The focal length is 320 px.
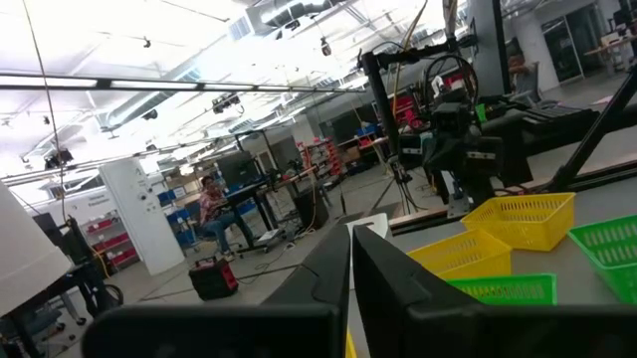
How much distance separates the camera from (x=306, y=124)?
4571mm

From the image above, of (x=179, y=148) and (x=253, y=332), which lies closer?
(x=253, y=332)

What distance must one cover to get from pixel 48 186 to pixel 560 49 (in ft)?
20.634

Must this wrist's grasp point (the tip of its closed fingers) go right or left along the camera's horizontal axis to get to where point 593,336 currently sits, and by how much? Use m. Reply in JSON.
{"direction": "right", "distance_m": 0.020}

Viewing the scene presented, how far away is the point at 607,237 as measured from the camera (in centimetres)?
44.1

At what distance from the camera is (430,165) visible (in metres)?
0.586

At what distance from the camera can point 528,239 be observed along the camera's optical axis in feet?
1.772

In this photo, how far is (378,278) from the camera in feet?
0.236

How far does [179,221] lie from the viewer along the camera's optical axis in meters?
4.292

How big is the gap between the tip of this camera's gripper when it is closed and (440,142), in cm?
51.7

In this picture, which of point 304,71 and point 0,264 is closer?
point 0,264

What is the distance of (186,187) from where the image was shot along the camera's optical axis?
4428mm

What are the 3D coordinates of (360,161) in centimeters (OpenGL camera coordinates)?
(53.8, 28.4, -442.4)

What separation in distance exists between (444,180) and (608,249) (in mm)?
435

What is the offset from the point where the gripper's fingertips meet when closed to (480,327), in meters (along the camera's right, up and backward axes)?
(0.007, 0.003, 0.075)

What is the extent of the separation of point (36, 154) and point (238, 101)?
2592 mm

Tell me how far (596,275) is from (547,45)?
420.9 cm

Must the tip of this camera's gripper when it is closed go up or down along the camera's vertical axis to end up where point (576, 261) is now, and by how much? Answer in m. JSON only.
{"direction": "down", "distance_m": 0.095}

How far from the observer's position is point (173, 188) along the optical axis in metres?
4.359

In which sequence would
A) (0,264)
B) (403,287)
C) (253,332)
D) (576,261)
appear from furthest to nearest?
(576,261) > (0,264) > (403,287) > (253,332)

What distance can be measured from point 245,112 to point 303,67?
3.339 feet

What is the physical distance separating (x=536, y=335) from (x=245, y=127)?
15.512ft

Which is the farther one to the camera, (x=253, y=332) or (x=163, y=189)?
(x=163, y=189)

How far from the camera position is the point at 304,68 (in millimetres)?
4259

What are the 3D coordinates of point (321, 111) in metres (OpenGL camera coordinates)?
(0.007, 0.999, -4.572)

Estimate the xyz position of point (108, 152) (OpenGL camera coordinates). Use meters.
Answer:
(-2.741, 0.383, -4.118)

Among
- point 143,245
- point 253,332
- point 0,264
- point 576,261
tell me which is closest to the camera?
point 253,332
